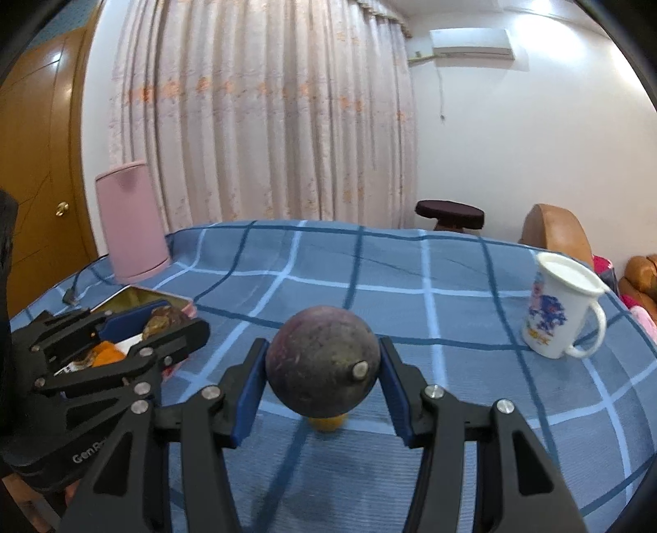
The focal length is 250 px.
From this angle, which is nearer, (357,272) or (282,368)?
(282,368)

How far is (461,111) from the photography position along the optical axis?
1695 millimetres

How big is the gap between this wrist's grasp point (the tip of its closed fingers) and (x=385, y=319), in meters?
0.17

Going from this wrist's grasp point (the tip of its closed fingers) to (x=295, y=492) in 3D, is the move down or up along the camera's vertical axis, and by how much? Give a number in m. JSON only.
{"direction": "down", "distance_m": 0.096}

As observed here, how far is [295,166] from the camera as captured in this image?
4.475 feet

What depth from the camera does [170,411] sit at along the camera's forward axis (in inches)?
2.64

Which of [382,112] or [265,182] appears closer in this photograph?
[265,182]

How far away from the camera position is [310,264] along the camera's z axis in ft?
1.27

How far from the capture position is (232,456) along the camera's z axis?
0.14 metres

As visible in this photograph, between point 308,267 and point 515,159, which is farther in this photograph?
point 515,159

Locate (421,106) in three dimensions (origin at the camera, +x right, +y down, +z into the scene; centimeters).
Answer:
(100.4, -173.3, 191.1)

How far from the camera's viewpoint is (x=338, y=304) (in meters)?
0.31

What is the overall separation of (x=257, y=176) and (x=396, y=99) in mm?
1566

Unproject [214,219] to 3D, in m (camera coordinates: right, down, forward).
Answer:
(-0.502, -0.292, 1.089)

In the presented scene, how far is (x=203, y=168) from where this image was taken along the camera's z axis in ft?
3.21

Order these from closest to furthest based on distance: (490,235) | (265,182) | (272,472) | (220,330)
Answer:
(272,472), (220,330), (265,182), (490,235)

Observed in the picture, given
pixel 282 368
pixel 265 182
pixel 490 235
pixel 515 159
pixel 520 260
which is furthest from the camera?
pixel 490 235

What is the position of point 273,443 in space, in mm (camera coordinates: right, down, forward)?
(-33, 116, 149)

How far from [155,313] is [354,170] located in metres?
1.81

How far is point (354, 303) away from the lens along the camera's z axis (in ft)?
1.02

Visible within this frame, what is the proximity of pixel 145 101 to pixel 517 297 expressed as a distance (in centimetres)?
133.3

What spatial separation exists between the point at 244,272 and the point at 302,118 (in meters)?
1.21

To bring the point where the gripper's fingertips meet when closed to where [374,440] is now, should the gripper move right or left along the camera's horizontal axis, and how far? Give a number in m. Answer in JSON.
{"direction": "right", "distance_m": 0.037}

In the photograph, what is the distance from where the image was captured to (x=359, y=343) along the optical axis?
0.09m

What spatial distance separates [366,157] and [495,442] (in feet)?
6.64

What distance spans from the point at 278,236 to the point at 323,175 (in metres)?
1.20

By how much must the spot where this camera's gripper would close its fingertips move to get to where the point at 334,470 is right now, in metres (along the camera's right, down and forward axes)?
(0.008, 0.087, 0.001)
